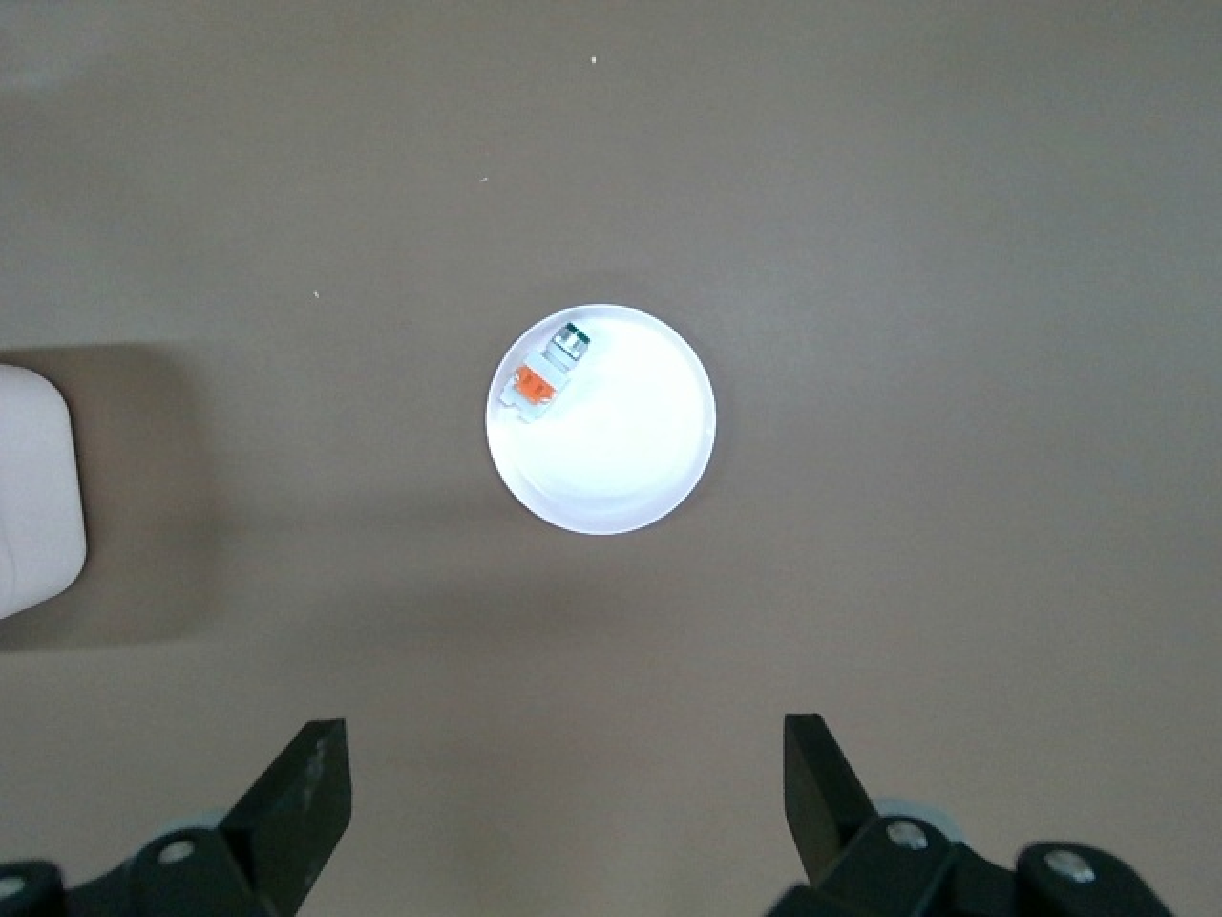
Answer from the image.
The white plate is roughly 18.3 centimetres across.
